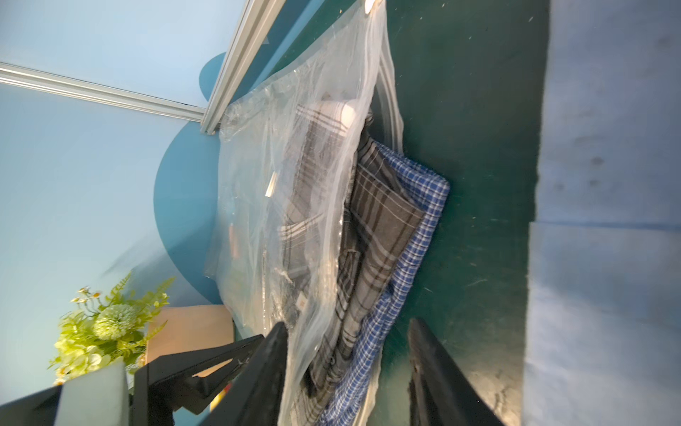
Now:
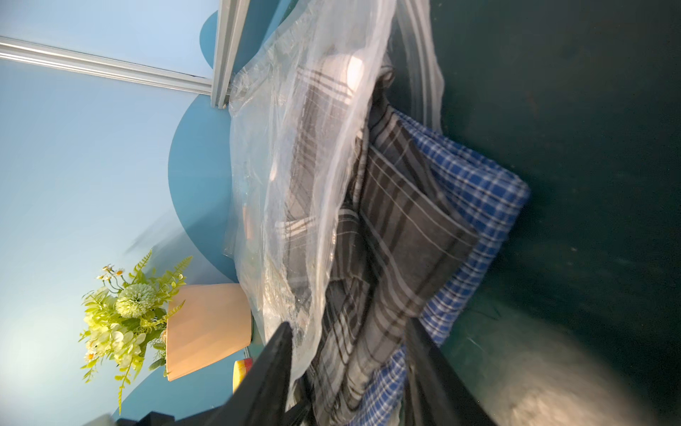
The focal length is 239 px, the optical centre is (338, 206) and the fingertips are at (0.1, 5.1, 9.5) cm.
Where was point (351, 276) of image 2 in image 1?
[346, 251]
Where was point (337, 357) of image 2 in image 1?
[334, 317]
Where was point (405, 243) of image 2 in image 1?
[382, 222]
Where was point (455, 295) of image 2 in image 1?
[414, 255]
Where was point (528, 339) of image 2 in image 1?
[456, 278]
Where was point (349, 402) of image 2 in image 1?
[344, 352]
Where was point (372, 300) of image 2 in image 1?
[361, 265]
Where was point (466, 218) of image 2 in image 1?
[417, 204]
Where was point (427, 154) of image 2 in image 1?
[394, 168]
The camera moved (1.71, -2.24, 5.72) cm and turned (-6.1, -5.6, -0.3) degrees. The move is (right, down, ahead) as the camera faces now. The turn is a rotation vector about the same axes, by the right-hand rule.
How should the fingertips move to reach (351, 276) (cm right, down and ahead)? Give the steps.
Same point in image 1: (346, 251)
Lens distortion: small
Corrected for the turn = (346, 251) rotated by (6.1, 5.6, 0.3) degrees = (369, 225)
Disparity in y = 225 − 276 = -51 px
Pixels from centre = 225 − 206 = 19 px
Depth = (focal length × move down − pixels from centre × move ahead) ÷ disparity = (239 × (-2.24) − 19 × 5.72) ÷ (-51) = (-535.36 − 108.68) ÷ (-51) = -644.04 ÷ (-51) = 12.6 cm
Right of the camera ≈ 0.7 cm
Down from the camera ≈ 3.5 cm
From the fingertips = (right, down, depth) − fingertips = (0.7, 3.5, 12.6) − (0.1, 5.1, 9.5) = (0.6, -1.6, 3.1) cm
Is that point where the fingertips would close? no
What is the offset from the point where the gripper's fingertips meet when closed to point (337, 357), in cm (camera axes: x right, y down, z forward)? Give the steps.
Same point in image 1: (334, 317)
Lens distortion: small
Corrected for the turn = (334, 317) rotated by (6.1, 5.6, 0.3) degrees = (357, 288)
Disparity in y = 288 − 357 = -69 px
Pixels from centre = 288 − 206 = 82 px
Depth = (focal length × move down − pixels from centre × move ahead) ÷ disparity = (239 × (-2.24) − 82 × 5.72) ÷ (-69) = (-535.36 − 469.04) ÷ (-69) = -1004.4 ÷ (-69) = 14.6 cm
Right of the camera ≈ 0.0 cm
Down from the camera ≈ 8.7 cm
From the fingertips = (right, down, depth) − fingertips = (0.0, 8.7, 14.6) − (0.1, 5.1, 9.5) = (-0.1, 3.6, 5.1) cm
Is that point where the fingertips would close? no
